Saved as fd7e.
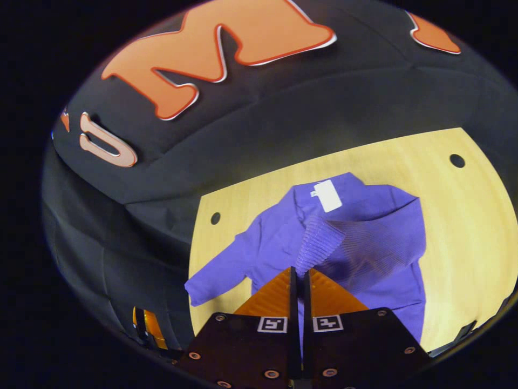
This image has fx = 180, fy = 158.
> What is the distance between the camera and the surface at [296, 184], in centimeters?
Its depth is about 52.2 cm.
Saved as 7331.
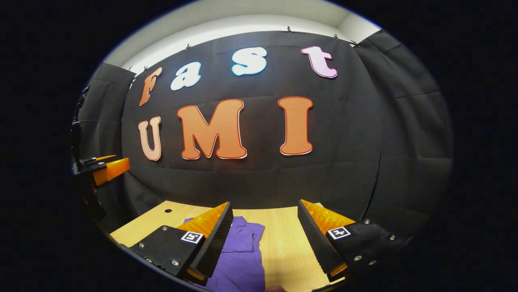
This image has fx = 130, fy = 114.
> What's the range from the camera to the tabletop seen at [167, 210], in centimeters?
60.0 cm from the camera.
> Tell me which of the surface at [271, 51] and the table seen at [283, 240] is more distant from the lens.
That would be the surface at [271, 51].
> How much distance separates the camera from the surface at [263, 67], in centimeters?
I'd estimate 52.6 cm.
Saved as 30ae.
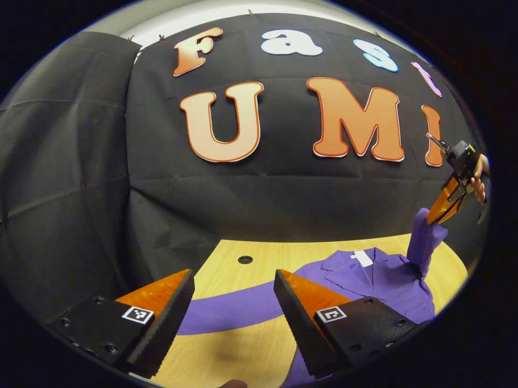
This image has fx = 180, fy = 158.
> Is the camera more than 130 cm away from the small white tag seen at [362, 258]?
no
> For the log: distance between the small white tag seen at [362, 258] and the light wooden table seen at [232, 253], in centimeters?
Best guess: 54.2 cm.
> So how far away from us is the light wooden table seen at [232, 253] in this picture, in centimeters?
That's 66.9 cm.
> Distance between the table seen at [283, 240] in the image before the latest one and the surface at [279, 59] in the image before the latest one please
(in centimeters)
Looks like 96.1 cm.
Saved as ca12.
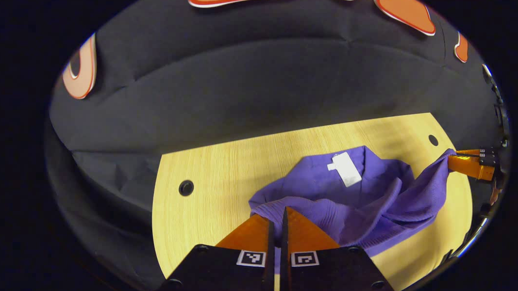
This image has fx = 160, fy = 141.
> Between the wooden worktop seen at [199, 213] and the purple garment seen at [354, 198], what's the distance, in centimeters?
Somewhere around 41.1 cm.
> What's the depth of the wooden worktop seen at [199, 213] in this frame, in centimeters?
The depth is 37.2 cm.
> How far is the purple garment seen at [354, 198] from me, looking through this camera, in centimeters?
The depth is 30.3 cm.
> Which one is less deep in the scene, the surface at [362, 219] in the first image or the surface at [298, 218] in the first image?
The closer one is the surface at [362, 219] in the first image.
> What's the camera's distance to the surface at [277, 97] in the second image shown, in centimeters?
It's about 55.3 cm away.
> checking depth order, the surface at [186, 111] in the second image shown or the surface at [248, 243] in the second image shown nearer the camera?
The surface at [248, 243] in the second image shown is nearer the lens.
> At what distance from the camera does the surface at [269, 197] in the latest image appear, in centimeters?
Roughly 35.3 cm from the viewpoint.
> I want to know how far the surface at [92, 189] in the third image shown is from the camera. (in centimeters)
Estimated at 44.6 cm.
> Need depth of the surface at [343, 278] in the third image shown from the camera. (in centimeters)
Estimated at 46.1 cm.
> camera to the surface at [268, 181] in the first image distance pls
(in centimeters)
The surface at [268, 181] in the first image sits about 59.8 cm away.
